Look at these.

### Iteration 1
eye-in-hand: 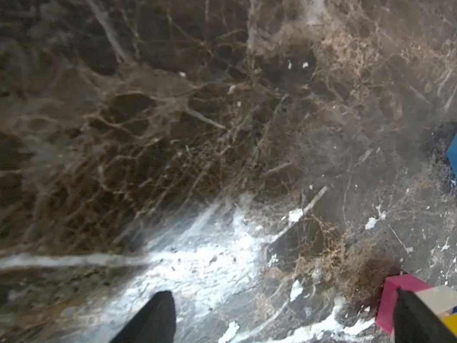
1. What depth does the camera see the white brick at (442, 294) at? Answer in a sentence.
It's 17.7cm away.
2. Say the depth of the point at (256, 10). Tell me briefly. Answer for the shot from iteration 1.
11.6cm or so.

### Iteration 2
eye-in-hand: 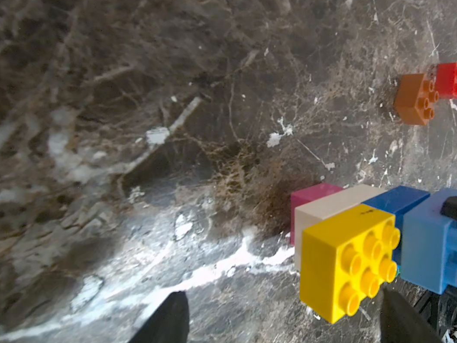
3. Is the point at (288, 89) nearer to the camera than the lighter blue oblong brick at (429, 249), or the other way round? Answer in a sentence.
The lighter blue oblong brick at (429, 249) is closer to the camera.
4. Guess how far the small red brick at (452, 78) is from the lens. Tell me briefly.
Around 25.6cm.
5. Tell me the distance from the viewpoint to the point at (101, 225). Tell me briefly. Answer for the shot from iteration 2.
About 12.1cm.
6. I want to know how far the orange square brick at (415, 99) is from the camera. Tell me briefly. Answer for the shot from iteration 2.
21.4cm from the camera.
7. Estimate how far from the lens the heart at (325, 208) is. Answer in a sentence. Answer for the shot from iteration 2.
It's roughly 14.3cm from the lens.
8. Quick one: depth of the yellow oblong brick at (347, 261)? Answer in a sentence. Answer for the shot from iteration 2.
I'd say 11.4cm.
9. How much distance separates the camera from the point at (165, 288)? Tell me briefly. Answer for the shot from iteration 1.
12.6cm from the camera.
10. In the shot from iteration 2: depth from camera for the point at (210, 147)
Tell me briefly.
13.9cm or so.
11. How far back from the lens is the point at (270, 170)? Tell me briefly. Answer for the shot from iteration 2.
Maybe 16.2cm.
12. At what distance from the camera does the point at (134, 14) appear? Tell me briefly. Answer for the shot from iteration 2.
Depth: 11.2cm.
